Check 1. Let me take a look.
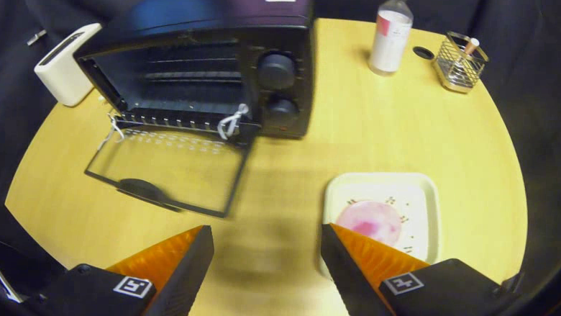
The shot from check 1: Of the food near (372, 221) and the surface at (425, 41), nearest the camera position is the food near (372, 221).
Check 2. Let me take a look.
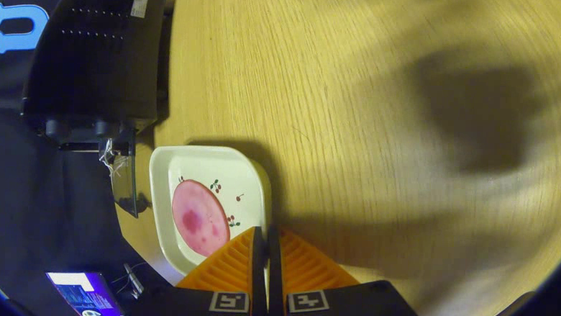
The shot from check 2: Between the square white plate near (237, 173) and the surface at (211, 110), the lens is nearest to the square white plate near (237, 173).
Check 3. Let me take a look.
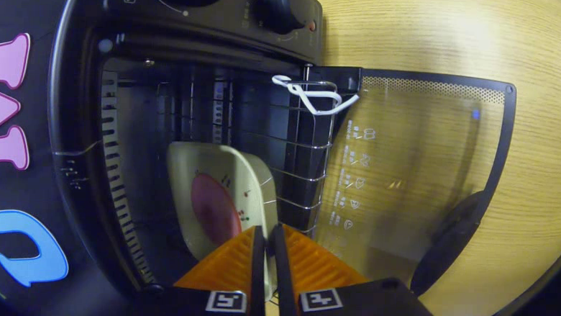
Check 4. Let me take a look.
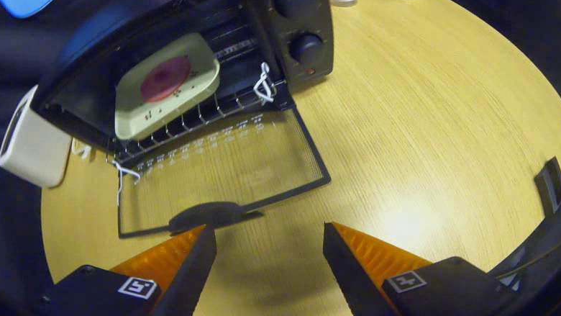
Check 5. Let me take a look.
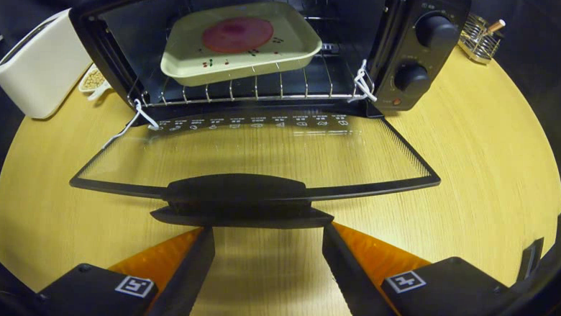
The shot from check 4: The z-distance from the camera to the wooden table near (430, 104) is 24.4 centimetres.
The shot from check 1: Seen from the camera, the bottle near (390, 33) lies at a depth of 32.6 centimetres.
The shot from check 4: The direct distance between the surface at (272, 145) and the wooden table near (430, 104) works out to 20.7 centimetres.
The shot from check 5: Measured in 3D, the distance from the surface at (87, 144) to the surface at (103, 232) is 14.0 centimetres.
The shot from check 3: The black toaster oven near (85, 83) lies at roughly 6.8 centimetres from the camera.
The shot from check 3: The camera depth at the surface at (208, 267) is 10.1 centimetres.
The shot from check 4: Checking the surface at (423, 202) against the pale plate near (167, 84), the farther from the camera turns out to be the pale plate near (167, 84).
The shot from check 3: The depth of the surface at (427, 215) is 17.0 centimetres.
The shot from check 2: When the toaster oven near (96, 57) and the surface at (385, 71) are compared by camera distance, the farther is the toaster oven near (96, 57).
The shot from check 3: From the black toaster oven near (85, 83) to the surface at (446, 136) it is 22.3 centimetres.
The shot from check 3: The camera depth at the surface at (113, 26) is 6.4 centimetres.
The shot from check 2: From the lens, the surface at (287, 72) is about 14.3 centimetres away.
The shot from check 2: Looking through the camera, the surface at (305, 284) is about 8.7 centimetres away.
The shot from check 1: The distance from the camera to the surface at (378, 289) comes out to 7.5 centimetres.
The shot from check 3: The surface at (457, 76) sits 13.0 centimetres from the camera.
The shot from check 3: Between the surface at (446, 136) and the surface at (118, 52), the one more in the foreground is the surface at (118, 52).
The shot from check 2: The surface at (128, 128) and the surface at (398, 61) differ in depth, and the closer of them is the surface at (398, 61).
